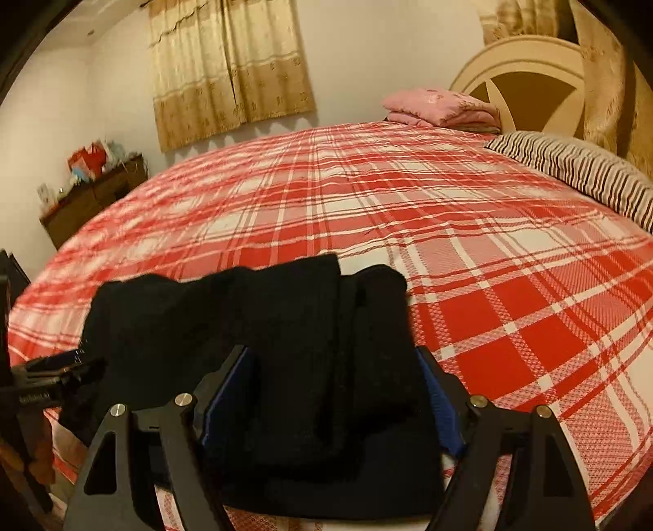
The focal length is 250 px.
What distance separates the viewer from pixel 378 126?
0.999m

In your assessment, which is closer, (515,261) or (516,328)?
(516,328)

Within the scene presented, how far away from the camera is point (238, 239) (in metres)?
0.289

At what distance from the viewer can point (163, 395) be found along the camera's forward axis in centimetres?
10.3

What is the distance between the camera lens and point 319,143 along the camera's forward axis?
29.01 inches

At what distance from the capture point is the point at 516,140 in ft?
1.570

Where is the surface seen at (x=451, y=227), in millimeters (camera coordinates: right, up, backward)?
(112, 48, -205)

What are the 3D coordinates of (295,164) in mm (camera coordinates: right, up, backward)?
(-75, 270, -536)

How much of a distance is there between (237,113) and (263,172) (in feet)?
5.817

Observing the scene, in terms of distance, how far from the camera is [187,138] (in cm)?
180.5

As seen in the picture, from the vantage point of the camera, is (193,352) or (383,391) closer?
(383,391)

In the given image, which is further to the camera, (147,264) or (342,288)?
(147,264)

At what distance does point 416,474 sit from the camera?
2.45 inches

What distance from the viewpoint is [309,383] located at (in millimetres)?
100

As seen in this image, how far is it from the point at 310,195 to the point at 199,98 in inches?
88.18

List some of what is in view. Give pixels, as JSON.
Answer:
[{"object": "round headboard", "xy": [527, 78]}]

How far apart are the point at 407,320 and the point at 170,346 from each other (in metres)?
0.135

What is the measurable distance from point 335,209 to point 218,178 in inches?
17.77
